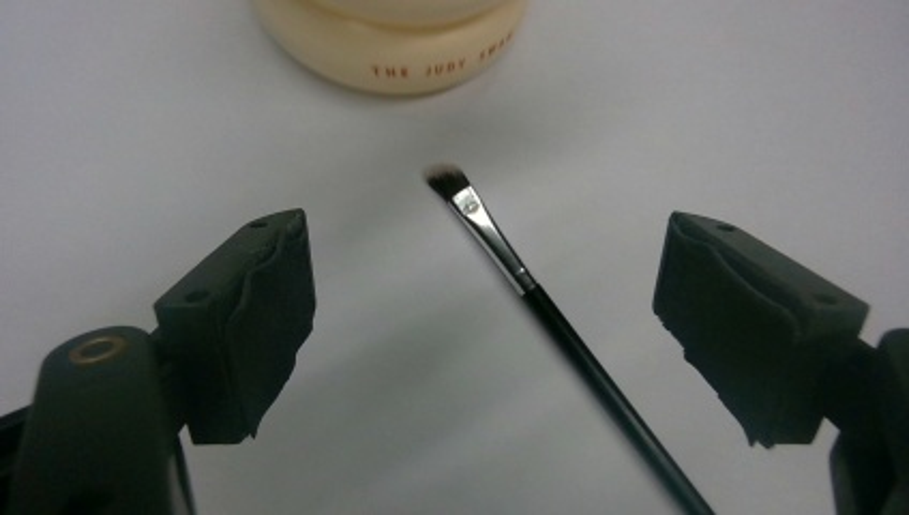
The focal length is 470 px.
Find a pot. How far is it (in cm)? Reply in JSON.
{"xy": [391, 41], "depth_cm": 14.1}
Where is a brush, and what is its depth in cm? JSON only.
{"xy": [547, 312], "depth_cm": 15.7}
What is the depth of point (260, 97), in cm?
16.1
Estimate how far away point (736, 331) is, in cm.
8.0
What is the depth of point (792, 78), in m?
0.209
